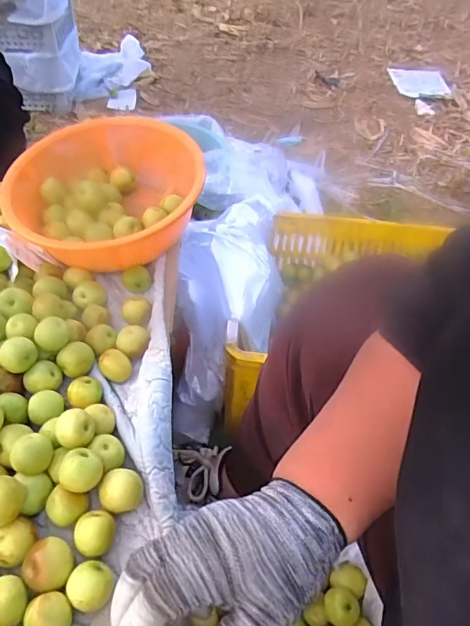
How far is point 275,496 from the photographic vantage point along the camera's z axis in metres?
0.33

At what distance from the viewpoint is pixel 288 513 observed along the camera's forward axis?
0.31 m

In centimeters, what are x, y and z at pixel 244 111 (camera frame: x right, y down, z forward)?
(4.2, -88.9, 205.9)

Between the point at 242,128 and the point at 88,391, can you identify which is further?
the point at 242,128

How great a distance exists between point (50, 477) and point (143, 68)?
2.35m

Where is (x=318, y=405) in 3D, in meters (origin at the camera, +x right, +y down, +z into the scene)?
(0.085, 0.093, 0.483)

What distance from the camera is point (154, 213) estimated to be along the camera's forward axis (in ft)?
2.12

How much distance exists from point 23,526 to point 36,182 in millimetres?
472

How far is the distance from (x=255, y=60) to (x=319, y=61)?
35.5 cm

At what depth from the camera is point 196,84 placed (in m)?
2.28

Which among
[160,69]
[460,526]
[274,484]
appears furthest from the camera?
[160,69]

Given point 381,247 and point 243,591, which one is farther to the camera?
point 381,247

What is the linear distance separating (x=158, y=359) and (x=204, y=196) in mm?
566

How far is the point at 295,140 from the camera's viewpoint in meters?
1.86

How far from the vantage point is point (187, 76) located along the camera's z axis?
2.39m

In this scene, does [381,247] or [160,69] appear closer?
[381,247]

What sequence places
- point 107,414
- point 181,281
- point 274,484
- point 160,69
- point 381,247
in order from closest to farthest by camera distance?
point 274,484, point 107,414, point 181,281, point 381,247, point 160,69

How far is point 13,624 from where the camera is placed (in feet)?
1.16

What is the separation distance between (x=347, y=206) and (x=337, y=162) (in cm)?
41.6

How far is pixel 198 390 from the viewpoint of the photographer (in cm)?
85.1

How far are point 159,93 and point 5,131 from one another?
5.089 ft

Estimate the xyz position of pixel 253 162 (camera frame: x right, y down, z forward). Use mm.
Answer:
(42, -341, 1059)

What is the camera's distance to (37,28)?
178.8 centimetres
